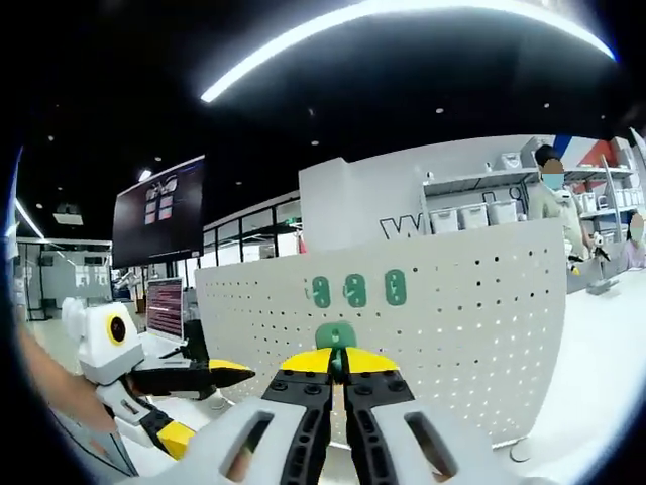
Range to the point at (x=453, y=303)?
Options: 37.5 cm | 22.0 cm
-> 22.0 cm
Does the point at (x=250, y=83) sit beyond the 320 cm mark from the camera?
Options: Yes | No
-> No
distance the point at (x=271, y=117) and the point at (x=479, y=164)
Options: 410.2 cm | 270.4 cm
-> 270.4 cm
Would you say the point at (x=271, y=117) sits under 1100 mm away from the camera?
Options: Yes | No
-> No
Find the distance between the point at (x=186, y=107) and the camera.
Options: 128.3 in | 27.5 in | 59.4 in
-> 59.4 in
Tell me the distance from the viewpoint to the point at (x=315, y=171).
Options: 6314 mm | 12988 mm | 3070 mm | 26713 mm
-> 3070 mm
